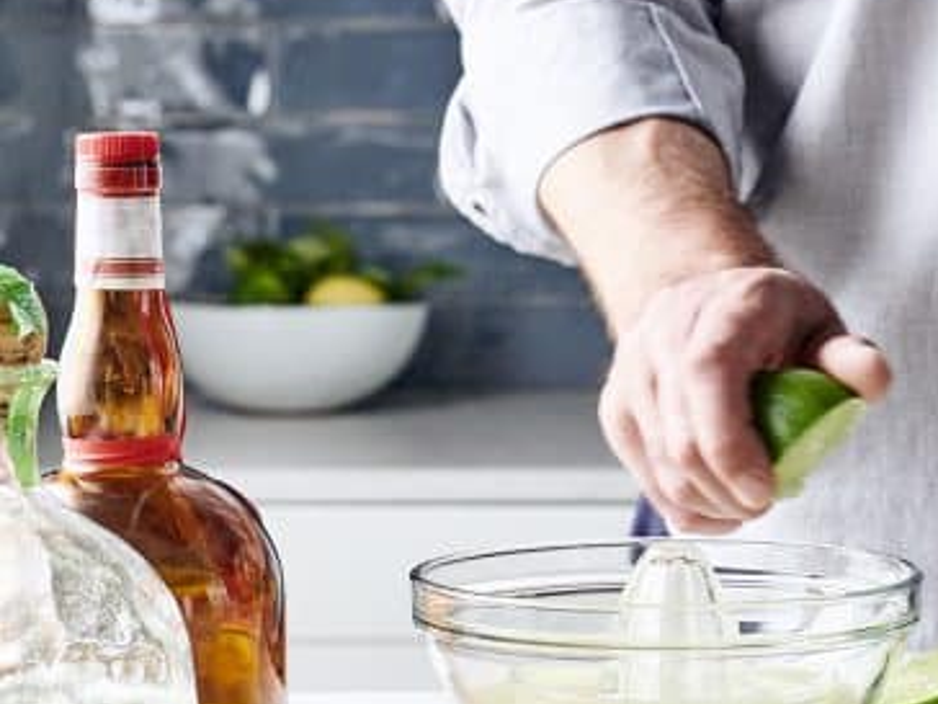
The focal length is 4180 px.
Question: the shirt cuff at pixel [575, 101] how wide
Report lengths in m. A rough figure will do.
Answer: 0.15 m.

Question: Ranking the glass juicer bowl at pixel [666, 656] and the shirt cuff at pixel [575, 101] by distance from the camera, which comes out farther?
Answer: The shirt cuff.

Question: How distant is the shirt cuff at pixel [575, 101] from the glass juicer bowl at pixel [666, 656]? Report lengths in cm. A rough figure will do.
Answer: 45 cm.

